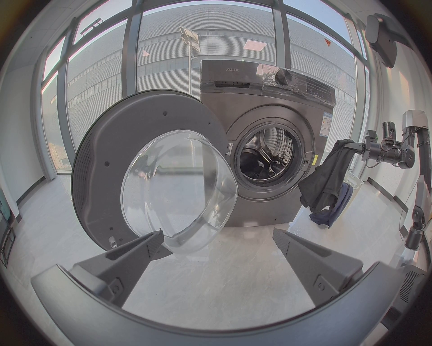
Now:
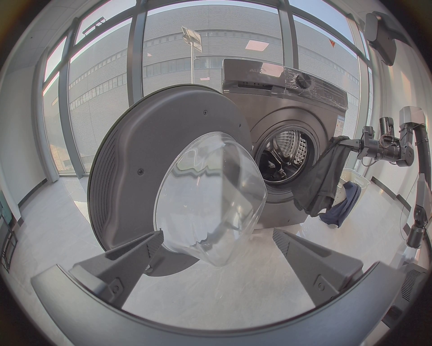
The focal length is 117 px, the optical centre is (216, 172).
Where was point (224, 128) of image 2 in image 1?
[190, 127]
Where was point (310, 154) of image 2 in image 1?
[295, 152]
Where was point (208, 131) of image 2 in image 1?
[170, 130]
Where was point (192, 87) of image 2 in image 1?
[154, 92]
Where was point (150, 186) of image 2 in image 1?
[117, 176]
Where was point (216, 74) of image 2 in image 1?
hidden
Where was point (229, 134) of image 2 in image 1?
[195, 131]
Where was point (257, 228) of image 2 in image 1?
[243, 226]
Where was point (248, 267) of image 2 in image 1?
[231, 264]
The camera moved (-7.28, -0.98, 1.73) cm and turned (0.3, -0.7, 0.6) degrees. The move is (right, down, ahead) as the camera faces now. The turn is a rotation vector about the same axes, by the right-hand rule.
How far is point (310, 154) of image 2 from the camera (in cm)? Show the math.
Match in image 1: (295, 152)
Lens distortion: too large to triangulate
Estimated depth ≈ 47.7 cm
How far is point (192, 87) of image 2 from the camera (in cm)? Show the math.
Match in image 1: (154, 92)
Lens distortion: too large to triangulate
Estimated depth ≈ 15.5 cm
